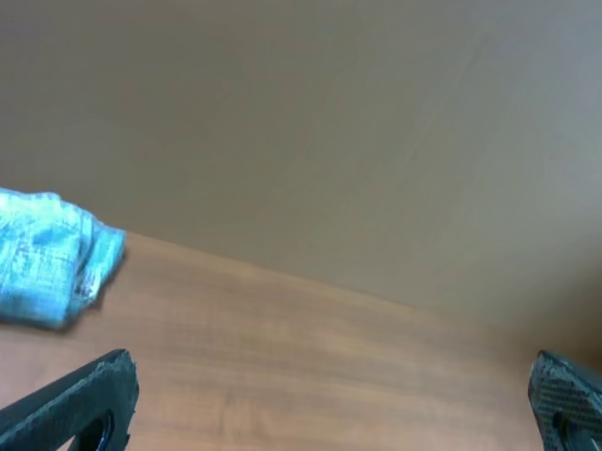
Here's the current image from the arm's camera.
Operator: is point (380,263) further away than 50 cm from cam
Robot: yes
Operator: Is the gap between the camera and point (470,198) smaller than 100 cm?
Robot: yes
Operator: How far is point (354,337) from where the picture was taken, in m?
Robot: Roughly 0.604 m.
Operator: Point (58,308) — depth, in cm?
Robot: Around 41.4 cm.
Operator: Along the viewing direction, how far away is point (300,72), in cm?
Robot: It's about 54.8 cm away.
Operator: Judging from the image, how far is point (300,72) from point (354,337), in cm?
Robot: I'd say 38.7 cm.
